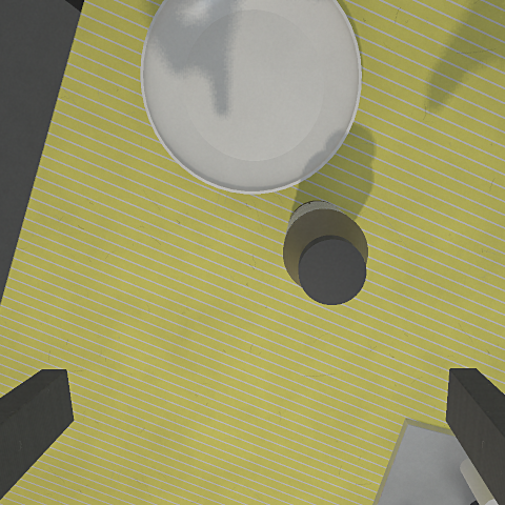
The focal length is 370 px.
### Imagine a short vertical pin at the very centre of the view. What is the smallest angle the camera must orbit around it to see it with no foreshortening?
77°

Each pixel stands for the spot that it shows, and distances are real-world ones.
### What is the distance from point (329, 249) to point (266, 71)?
18.1 cm

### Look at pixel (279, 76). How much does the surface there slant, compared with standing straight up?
90°

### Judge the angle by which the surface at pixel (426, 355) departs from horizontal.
0°

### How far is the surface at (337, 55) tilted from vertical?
63°

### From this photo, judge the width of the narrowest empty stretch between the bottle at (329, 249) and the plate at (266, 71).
1.6 cm

